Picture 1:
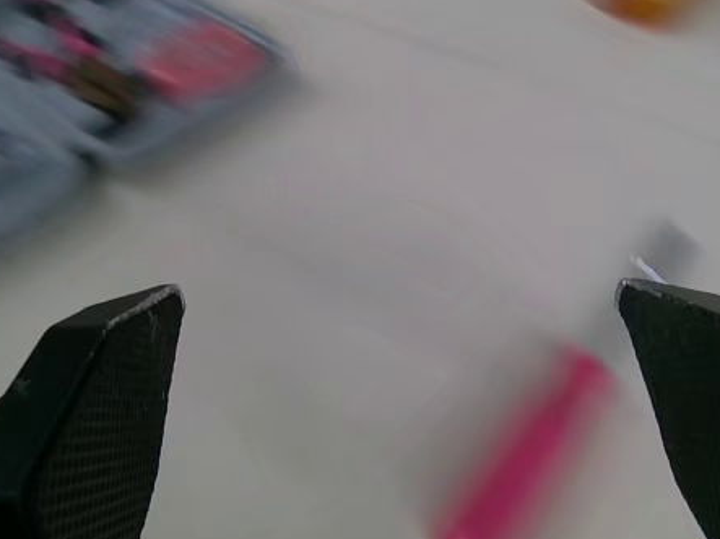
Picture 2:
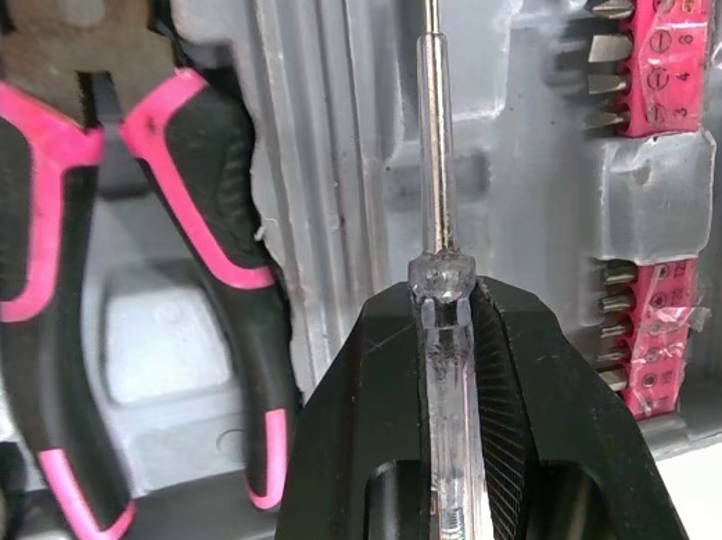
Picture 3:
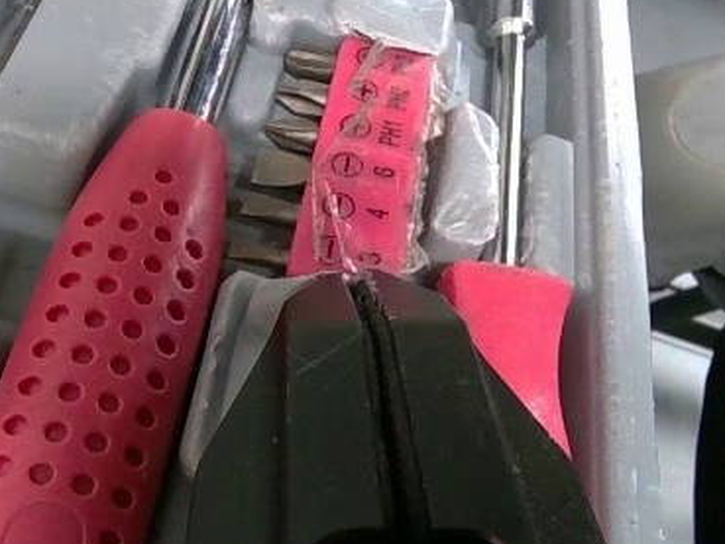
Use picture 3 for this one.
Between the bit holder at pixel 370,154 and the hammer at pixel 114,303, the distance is 5cm.
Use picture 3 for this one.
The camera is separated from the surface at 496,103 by 15cm.
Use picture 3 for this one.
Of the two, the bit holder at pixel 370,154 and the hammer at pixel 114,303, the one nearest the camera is the hammer.
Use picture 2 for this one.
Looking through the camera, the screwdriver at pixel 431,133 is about 10cm away.
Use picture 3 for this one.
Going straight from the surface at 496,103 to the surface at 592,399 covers 6cm.
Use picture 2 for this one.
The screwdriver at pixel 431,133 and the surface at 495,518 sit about 6cm from each other.
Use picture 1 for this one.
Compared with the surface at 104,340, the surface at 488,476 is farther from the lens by 13cm.
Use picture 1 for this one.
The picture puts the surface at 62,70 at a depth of 33cm.
